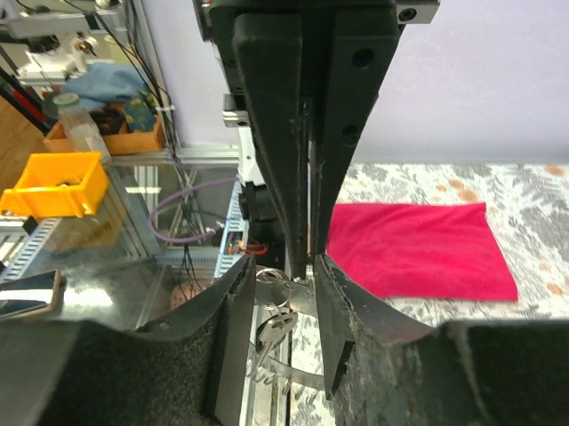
At what distance from the camera does pixel x=539, y=263 appear?
a) 0.589 m
b) 1.063 m
c) 1.919 m
a)
Where along the depth axis is pixel x=228, y=117, counting from the camera?
a) 0.193 m
b) 0.277 m
a)
What depth would a depth sensor at the camera report for pixel x=242, y=356?
a) 0.221 m
b) 0.104 m
c) 0.049 m
d) 0.023 m
b)
Ranking pixel x=492, y=240 and pixel x=274, y=85 by distance from the camera, which comes out farther?
a) pixel x=492, y=240
b) pixel x=274, y=85
a)
closer one? pixel x=390, y=224 / pixel x=183, y=371
a) pixel x=183, y=371
b) pixel x=390, y=224
a)
Estimate how far pixel x=492, y=240 lies from pixel x=228, y=117 in the physical scene.
a) 1.852 m
b) 1.034 m
c) 0.577 m
d) 0.322 m
c)
